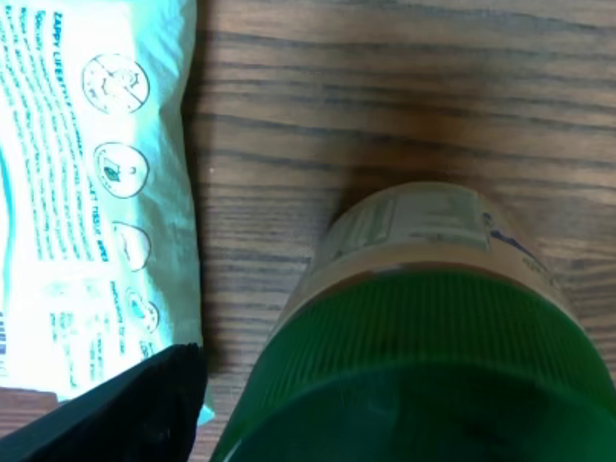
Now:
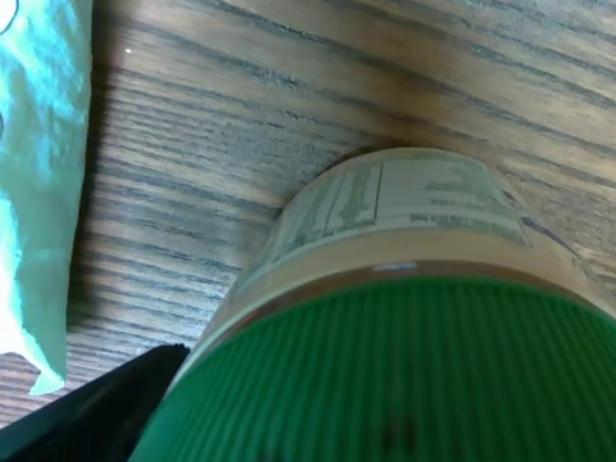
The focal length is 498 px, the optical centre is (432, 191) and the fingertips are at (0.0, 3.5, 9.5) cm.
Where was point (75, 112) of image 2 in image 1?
[187, 222]
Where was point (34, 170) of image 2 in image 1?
[171, 268]
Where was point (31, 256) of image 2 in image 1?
[178, 326]
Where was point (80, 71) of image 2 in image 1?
[186, 194]
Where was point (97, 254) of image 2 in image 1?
[217, 318]
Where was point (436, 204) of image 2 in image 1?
[429, 225]
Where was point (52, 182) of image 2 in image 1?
[182, 273]
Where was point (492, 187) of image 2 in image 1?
[474, 210]
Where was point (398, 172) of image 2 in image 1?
[406, 203]
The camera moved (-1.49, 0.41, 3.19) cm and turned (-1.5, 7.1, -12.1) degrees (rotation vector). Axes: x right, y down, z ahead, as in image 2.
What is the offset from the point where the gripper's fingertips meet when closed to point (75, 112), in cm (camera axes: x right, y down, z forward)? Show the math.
Same point in image 1: (187, 222)
Lens distortion: small
Without the rotation = (187, 222) rotated by (1.5, -7.1, 12.1) degrees = (106, 148)
Disparity in y = 148 − 112 = 36 px
Pixels from centre = 148 − 191 = -43 px
Depth = (focal length × move down − pixels from centre × move ahead) ÷ disparity = (498 × 0.41 − (-43) × 3.19) ÷ 36 = (204.18 − (-137.17)) ÷ 36 = 341.35 ÷ 36 = 9.5 cm
Right of the camera = (x − centre x) × depth ÷ focal length = (75 − 432) × 9.5 ÷ 498 = -6.8 cm
Down from the camera = (y − centre y) × depth ÷ focal length = (112 − 191) × 9.5 ÷ 498 = -1.5 cm
Offset = (right, down, depth) − fingertips = (-6.8, -1.5, 9.5) − (0.0, 3.5, 9.5) = (-6.8, -5.0, 0.0) cm
Would closing now pinch that exact spot? no
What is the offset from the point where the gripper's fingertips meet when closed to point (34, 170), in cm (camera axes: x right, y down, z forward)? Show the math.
Same point in image 1: (171, 268)
Lens distortion: small
Without the rotation = (171, 268) rotated by (1.5, -7.1, 12.1) degrees = (77, 193)
Disparity in x = 77 − 34 = 43 px
Pixels from centre = 77 − 432 = -355 px
Depth = (focal length × move right − pixels from centre × move ahead) ÷ disparity = (498 × (-1.49) − (-355) × 3.19) ÷ 43 = (-742.02 − (-1132.45)) ÷ 43 = 390.43 ÷ 43 = 9.1 cm
Right of the camera = (x − centre x) × depth ÷ focal length = (34 − 432) × 9.1 ÷ 498 = -7.3 cm
Down from the camera = (y − centre y) × depth ÷ focal length = (170 − 191) × 9.1 ÷ 498 = -0.4 cm
Offset = (right, down, depth) − fingertips = (-7.3, -0.4, 9.1) − (0.0, 3.5, 9.5) = (-7.3, -3.9, -0.4) cm
Would closing now pinch that exact spot? no
